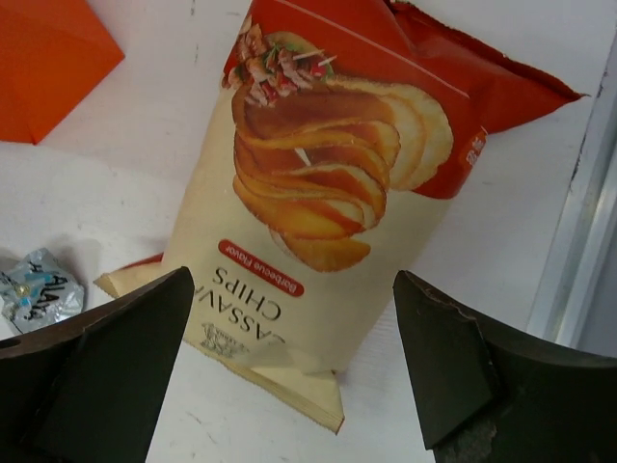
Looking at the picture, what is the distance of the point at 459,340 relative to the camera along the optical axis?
0.088 m

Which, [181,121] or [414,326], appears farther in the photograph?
[181,121]

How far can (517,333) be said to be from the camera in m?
0.087

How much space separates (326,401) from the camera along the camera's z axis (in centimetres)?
25.4

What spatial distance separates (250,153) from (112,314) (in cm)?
11.4

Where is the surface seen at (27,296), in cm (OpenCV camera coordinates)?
(-23.4, 4.9, 31.0)

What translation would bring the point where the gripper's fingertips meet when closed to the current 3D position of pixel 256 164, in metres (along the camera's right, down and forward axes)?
(-0.020, -0.053, 0.039)

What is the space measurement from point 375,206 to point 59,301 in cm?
28.4

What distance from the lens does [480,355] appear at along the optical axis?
0.077 m

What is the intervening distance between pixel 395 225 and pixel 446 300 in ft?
0.256

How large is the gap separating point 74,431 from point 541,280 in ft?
0.900

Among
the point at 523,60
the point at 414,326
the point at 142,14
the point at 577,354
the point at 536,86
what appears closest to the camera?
the point at 577,354

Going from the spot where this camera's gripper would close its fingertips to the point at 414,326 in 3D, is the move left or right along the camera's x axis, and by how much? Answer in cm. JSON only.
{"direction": "right", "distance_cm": 4.1}

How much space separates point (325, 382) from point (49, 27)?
27.9 centimetres

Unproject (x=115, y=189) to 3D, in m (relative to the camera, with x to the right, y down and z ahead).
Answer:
(-0.157, -0.039, 0.304)

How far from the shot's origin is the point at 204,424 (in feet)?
1.059

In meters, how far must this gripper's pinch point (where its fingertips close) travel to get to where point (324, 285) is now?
0.048

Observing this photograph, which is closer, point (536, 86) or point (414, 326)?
point (414, 326)

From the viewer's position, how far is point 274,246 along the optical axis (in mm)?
192

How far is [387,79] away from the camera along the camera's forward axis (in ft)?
0.554

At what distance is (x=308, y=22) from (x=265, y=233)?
10.2 centimetres

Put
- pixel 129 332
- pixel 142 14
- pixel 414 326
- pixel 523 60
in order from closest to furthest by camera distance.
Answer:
1. pixel 129 332
2. pixel 414 326
3. pixel 523 60
4. pixel 142 14

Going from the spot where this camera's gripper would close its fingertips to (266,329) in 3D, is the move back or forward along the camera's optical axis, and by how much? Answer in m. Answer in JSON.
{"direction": "forward", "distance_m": 0.057}

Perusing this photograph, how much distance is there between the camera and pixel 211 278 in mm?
208

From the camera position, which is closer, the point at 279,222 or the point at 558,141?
the point at 279,222

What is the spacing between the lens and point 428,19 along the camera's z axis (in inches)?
7.53

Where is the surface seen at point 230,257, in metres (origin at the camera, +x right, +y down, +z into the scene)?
(-0.041, 0.010, 0.199)
